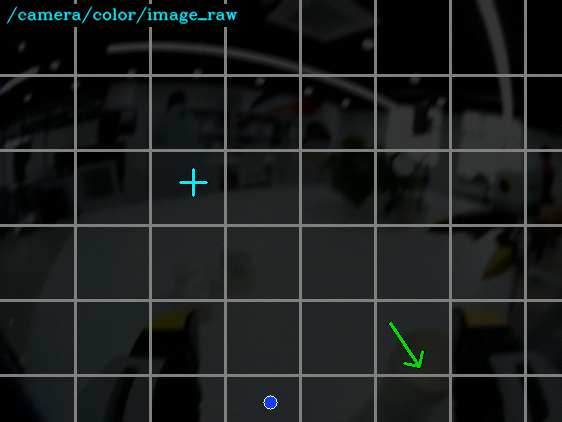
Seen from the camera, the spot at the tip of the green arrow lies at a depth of 13 cm.
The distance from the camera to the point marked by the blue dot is 18 cm.
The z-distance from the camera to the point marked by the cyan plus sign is 106 cm.
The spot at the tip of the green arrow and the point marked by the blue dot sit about 16 cm from each other.
